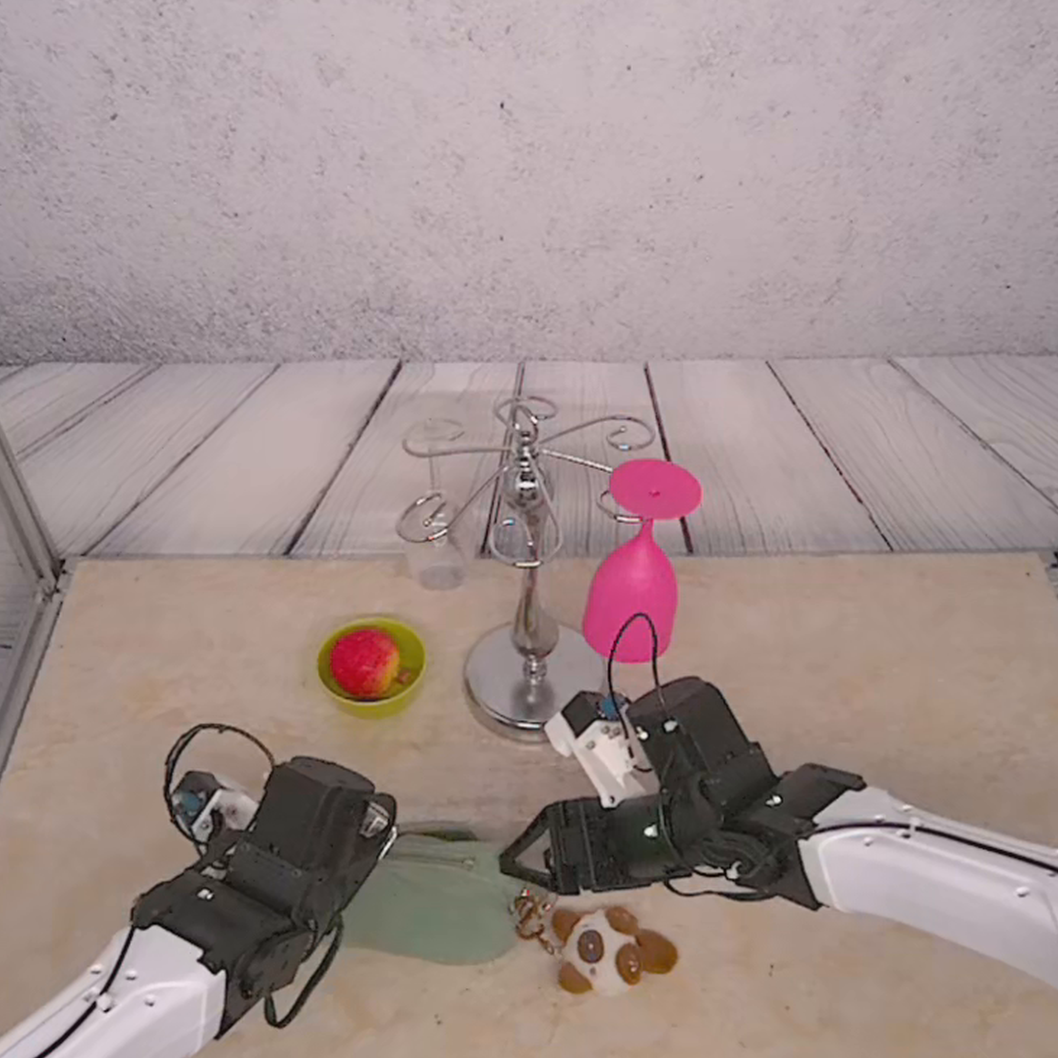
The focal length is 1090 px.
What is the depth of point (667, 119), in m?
0.904
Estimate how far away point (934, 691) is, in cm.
112.2
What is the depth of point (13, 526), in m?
1.198
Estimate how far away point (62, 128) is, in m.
0.907
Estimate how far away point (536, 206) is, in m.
0.959
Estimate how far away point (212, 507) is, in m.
1.217
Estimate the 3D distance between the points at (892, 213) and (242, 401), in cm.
64.2
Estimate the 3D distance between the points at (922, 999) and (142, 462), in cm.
92.3
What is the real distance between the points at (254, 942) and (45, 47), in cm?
72.2
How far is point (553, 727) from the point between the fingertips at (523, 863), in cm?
11.3
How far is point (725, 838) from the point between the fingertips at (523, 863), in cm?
22.0
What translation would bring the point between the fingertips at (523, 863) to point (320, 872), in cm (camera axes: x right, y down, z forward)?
-12.6, -3.5, -19.5
